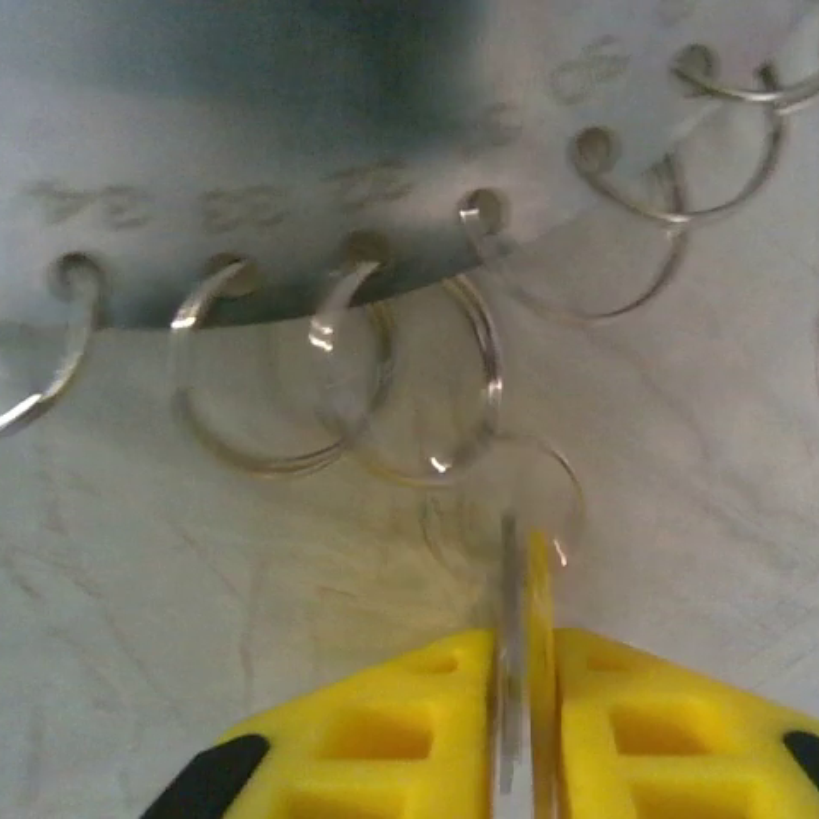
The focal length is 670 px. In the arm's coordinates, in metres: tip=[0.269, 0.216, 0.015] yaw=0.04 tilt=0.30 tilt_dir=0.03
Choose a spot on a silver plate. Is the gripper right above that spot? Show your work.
Silver plate: at (154, 137)
Where the gripper would land: (523, 664)
Gap right in the picture ≈ -0.031 m
Gap up in the picture ≈ 0.068 m
Picture right, in the arm's axes = (cos(yaw), sin(yaw)) = (cos(0.04), sin(0.04)) = (0.999, 0.040)
Picture up, in the arm's axes = (-sin(yaw), cos(yaw)) = (-0.040, 0.999)
Move = gap right × picture right + gap up × picture up = -0.031 × (0.999, 0.040) + 0.068 × (-0.040, 0.999) = (-0.034, 0.067) m
Target = tip + move = (0.269, 0.216) + (-0.034, 0.067) = (0.235, 0.283) m
Length of the move = √((-0.034)² + 0.067²) = 0.075 m
Lined up (within 0.02 m)? 0.075 ≥ 0.02, so no
